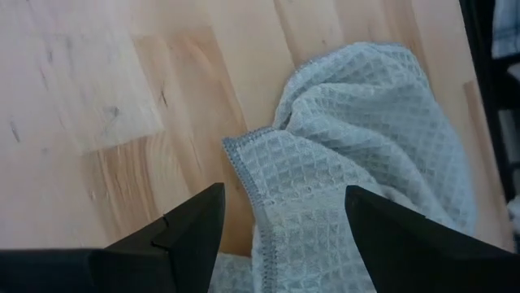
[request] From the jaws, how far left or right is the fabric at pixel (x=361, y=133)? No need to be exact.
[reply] right: 5 centimeters
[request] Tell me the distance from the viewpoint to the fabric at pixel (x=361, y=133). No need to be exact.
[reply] 15 centimeters
